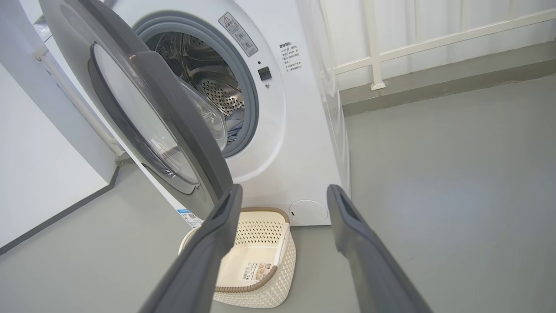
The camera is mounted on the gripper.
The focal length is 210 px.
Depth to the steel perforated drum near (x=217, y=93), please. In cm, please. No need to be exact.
80 cm
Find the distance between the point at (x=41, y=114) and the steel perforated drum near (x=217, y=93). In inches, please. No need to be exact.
52 in
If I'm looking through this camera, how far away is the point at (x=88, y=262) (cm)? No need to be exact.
90 cm
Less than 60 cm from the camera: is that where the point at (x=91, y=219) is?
no
